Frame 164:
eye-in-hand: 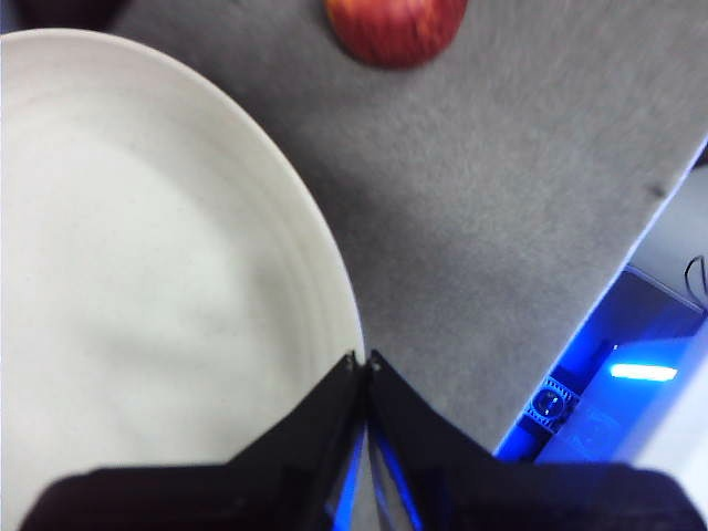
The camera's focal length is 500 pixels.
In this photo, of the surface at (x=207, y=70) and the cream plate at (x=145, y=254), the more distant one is the surface at (x=207, y=70).
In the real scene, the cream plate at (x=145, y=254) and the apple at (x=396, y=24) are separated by 15.0 centimeters, point to point.
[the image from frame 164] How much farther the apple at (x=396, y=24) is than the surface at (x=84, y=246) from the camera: 6.3 centimeters.
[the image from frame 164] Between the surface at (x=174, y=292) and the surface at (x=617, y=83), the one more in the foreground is the surface at (x=174, y=292).
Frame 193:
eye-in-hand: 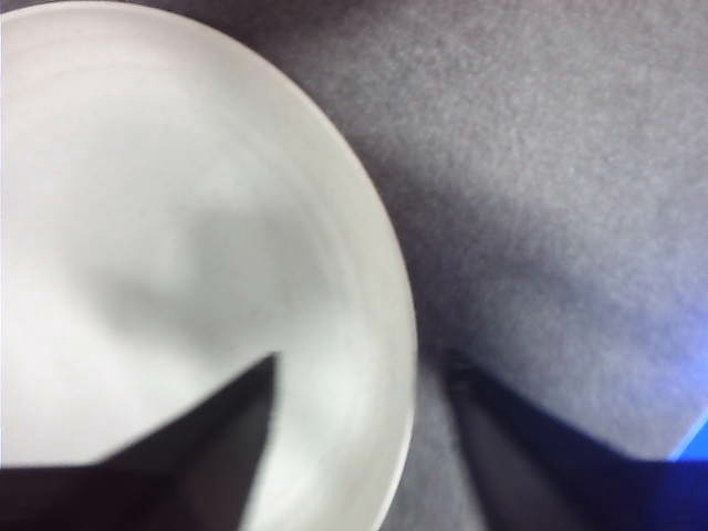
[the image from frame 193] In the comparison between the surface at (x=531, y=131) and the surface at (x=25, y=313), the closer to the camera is the surface at (x=531, y=131).
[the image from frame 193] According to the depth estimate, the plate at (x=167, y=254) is 15.7 centimeters from the camera.
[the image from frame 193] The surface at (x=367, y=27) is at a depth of 14.9 centimeters.
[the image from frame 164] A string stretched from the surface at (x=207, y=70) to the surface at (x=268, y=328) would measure 19.3 centimeters.
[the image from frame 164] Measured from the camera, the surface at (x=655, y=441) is 22.8 centimeters away.
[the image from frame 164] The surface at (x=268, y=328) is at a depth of 15.7 centimeters.
